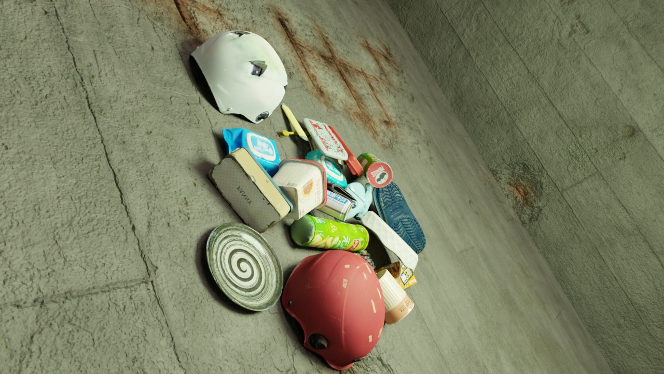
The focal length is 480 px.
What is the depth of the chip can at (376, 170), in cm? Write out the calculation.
Opposite edges: (364, 153), (386, 186)
Real span across the line of sight ≈ 11.6 cm
Span in the image = √((386 - 364)² + (186 - 153)²) = 40 px
Depth = focal length · real span / span in the image = 480 · 11.6 / 40 = 139.2 cm
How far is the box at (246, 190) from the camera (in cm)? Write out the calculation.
Opposite edges: (223, 157), (276, 223)
Real span across the line of sight ≈ 17.0 cm
Span in the image = √((276 - 223)² + (223 - 157)²) = 85 px
Depth = focal length · real span / span in the image = 480 · 17.0 / 85 = 96.0 cm
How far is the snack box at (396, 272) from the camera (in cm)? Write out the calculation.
Opposite edges: (384, 266), (416, 283)
Real span across the line of sight ≈ 9.8 cm
Span in the image = √((416 - 384)² + (283 - 266)²) = 36 px
Depth = focal length · real span / span in the image = 480 · 9.8 / 36 = 130.7 cm
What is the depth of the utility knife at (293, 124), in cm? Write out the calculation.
Opposite edges: (282, 103), (307, 141)
Real span across the line of sight ≈ 12.6 cm
Span in the image = √((307 - 282)² + (141 - 103)²) = 45 px
Depth = focal length · real span / span in the image = 480 · 12.6 / 45 = 134.4 cm
